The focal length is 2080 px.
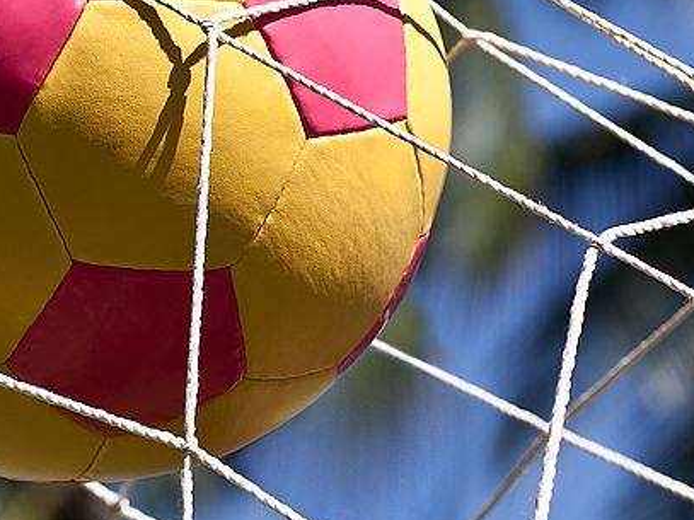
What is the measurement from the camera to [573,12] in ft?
11.8

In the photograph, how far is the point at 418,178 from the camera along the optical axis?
3446mm

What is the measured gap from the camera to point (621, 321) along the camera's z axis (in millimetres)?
13492

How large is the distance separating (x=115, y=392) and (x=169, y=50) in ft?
1.77

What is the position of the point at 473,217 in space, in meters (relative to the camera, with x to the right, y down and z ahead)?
(0.79, -0.27, 13.07)

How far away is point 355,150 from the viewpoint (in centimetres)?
326

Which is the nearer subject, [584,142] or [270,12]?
[270,12]

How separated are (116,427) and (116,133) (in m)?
0.47

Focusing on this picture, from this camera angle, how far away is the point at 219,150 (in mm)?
3104

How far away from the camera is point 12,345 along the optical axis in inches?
124

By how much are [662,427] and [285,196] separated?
11.0m

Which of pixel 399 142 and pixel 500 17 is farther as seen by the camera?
pixel 500 17

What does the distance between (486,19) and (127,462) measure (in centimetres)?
992

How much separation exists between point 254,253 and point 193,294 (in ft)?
0.42

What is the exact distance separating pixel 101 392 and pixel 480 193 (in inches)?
392

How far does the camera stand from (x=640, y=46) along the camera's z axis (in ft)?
11.9

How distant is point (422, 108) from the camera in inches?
135

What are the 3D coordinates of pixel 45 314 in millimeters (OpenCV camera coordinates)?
(-454, 82, 3125)

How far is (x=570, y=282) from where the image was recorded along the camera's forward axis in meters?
13.4

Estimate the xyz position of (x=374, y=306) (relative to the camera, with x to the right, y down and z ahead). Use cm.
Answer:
(4, 8, 340)

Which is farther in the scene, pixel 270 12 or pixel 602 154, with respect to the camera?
pixel 602 154
